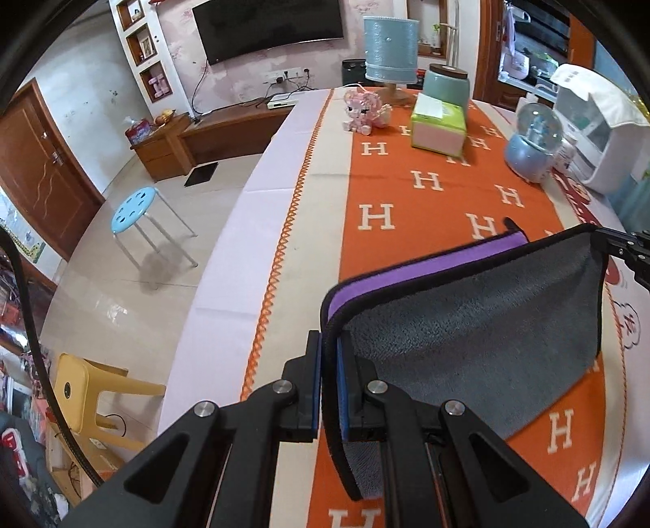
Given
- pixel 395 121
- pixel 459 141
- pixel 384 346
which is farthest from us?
pixel 395 121

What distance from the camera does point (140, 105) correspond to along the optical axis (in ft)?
6.27

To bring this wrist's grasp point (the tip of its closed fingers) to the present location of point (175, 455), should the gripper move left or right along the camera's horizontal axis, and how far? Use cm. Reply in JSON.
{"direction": "left", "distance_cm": 4.2}

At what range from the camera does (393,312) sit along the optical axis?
0.13 meters

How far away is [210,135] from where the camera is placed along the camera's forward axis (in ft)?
5.43

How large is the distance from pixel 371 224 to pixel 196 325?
0.24 m

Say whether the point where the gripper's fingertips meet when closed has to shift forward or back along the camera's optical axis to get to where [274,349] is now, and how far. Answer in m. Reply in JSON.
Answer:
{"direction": "forward", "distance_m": 0.102}

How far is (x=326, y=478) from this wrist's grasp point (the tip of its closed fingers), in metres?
0.14

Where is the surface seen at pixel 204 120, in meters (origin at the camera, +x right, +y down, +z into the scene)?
(-1.028, -1.336, 1.675)

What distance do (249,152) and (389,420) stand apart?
212.0cm

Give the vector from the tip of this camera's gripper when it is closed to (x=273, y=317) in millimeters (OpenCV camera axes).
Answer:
(-52, 8, 120)

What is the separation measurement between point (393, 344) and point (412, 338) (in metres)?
0.01

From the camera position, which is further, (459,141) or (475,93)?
(475,93)

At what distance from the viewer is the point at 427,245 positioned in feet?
0.90

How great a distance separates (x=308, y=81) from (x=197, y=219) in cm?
137.0

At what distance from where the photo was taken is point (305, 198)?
340 millimetres

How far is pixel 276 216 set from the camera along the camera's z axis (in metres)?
0.33

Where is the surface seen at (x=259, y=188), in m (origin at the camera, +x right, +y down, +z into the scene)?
(-0.101, -0.137, 0.370)

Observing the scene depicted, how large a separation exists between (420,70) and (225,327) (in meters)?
1.77

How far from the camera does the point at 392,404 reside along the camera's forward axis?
6.8 cm

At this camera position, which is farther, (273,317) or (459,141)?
(459,141)

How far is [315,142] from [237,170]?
156.1cm

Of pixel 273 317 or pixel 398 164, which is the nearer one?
pixel 273 317

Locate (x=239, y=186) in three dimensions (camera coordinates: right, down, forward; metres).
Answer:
(-0.595, -0.630, 1.621)

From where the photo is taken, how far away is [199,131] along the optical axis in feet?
5.30

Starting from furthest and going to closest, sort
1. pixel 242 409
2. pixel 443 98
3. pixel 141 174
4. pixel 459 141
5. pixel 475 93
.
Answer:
pixel 141 174, pixel 475 93, pixel 443 98, pixel 459 141, pixel 242 409

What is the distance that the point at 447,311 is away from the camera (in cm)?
13.2
